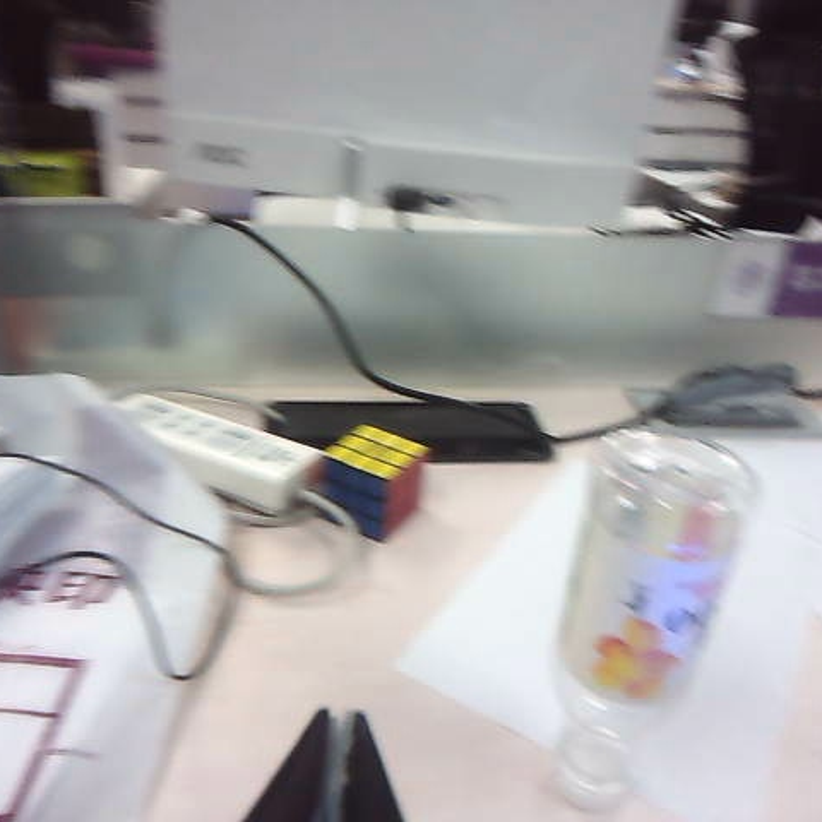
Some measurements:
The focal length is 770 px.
1. Determine the vector, in cm, from the camera's origin to the bottle, with components along x right, y down, z forward.
(9.2, 7.5, 31.3)
2. in camera coordinates (x right, y down, z forward), what is the position of the power strip? use cm.
(-14.7, 2.8, 59.0)
